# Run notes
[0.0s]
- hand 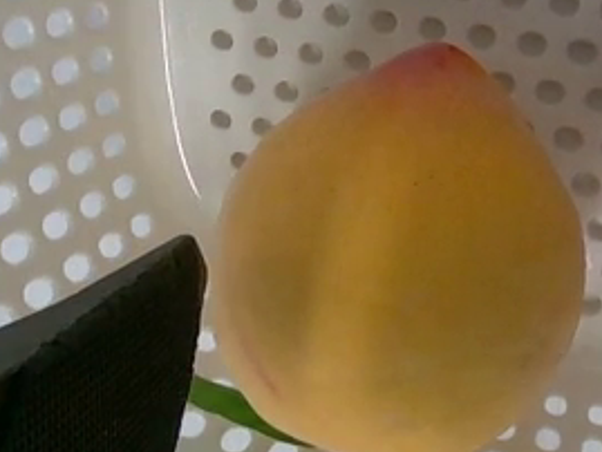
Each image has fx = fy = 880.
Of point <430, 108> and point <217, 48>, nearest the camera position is point <430, 108>.
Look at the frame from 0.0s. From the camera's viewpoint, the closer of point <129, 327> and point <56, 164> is point <129, 327>.
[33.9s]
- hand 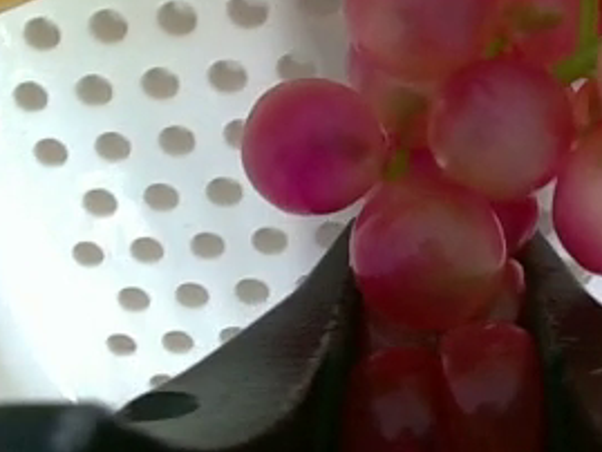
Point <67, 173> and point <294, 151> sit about 6.7 cm from each other.
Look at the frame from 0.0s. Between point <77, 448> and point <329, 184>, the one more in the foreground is point <77, 448>.
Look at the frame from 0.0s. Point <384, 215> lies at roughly 15.3 cm from the camera.
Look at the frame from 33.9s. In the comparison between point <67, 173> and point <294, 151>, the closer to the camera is point <294, 151>.
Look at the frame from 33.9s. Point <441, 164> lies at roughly 11.0 cm from the camera.
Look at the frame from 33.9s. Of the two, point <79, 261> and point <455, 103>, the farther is point <79, 261>.
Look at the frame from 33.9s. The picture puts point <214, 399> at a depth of 9.0 cm.
